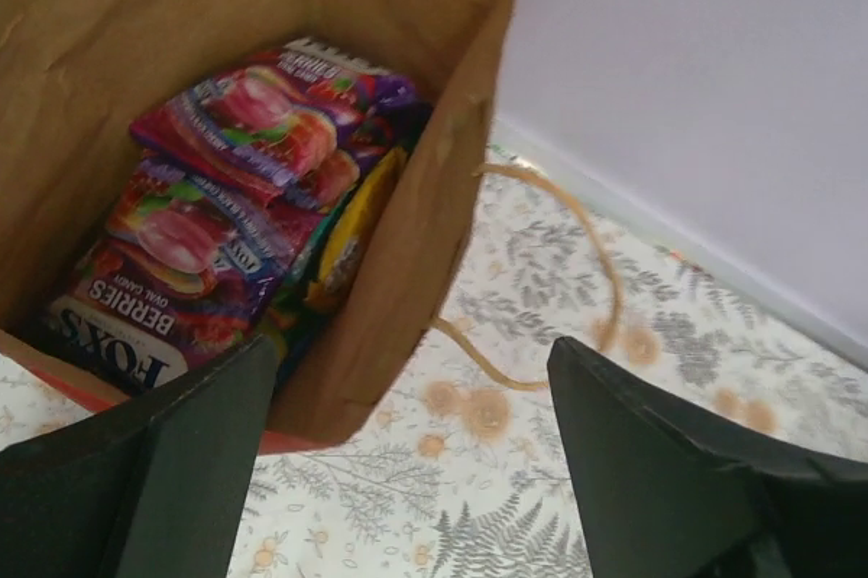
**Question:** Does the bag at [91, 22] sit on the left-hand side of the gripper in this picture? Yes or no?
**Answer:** yes

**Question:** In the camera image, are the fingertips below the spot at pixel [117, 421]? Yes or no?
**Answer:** No.

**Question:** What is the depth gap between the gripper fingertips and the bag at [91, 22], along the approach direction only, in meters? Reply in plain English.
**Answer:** Around 0.201 metres forward.

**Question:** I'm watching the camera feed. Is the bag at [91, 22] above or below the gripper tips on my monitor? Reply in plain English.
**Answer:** The bag at [91, 22] appears above the gripper tips in the image.

